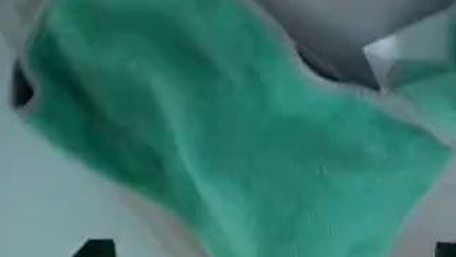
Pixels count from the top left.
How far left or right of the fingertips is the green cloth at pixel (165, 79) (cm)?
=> Left by 4.7 cm.
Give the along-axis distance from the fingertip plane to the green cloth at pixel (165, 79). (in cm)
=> Approximately 5.8 cm.
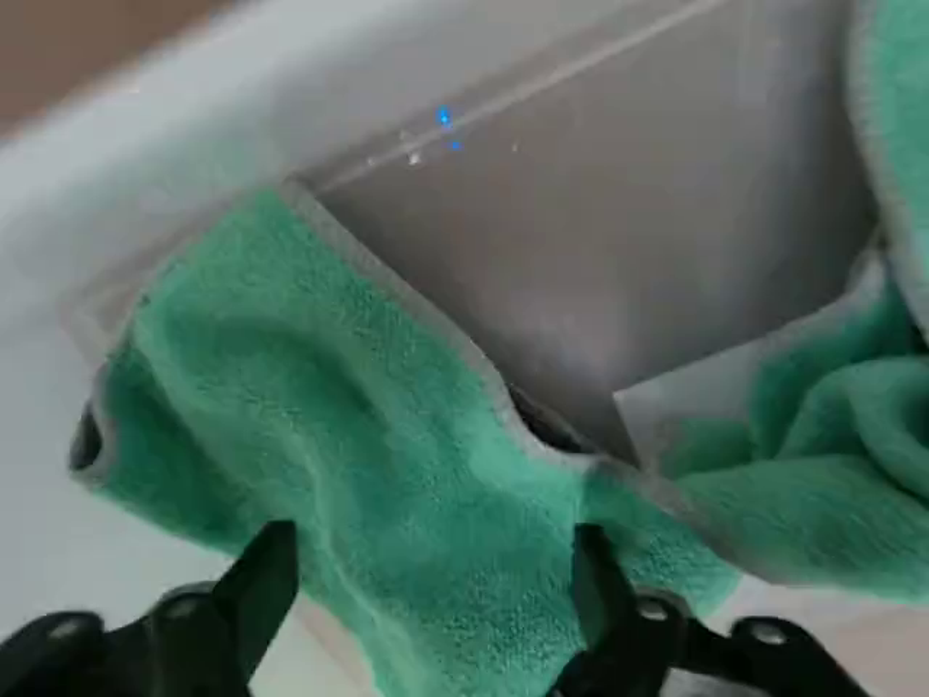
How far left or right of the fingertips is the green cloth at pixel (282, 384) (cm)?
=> Left by 3.6 cm.
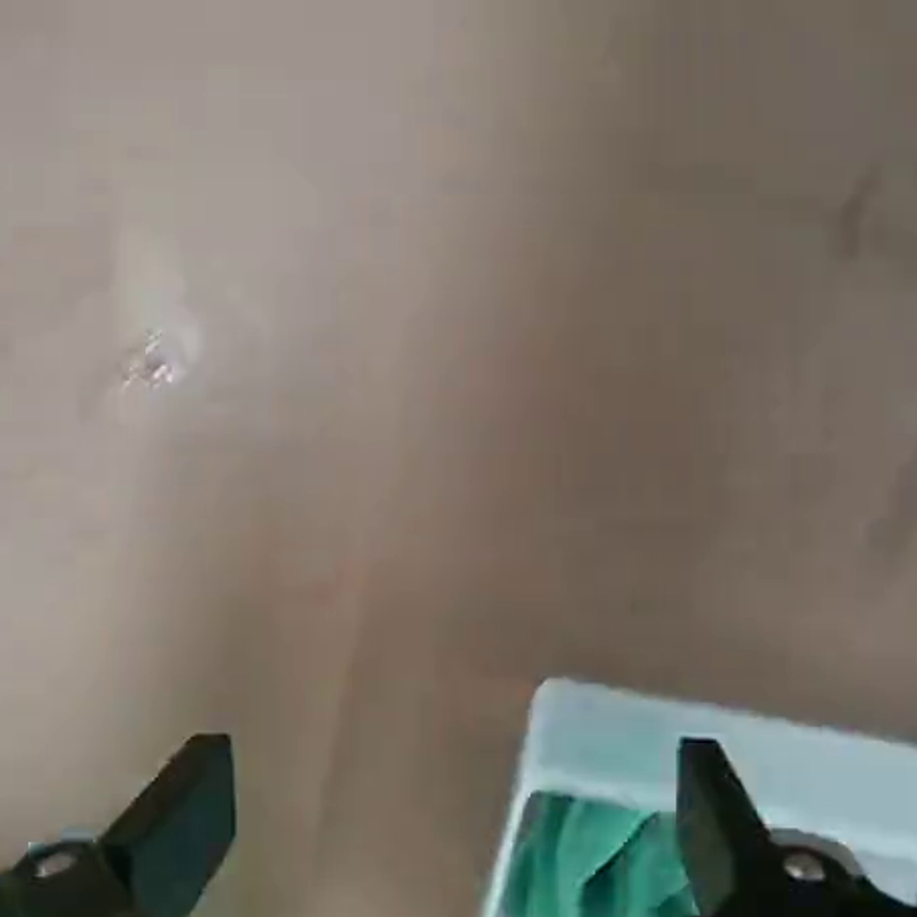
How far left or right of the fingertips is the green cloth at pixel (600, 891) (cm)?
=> Right by 6.0 cm.
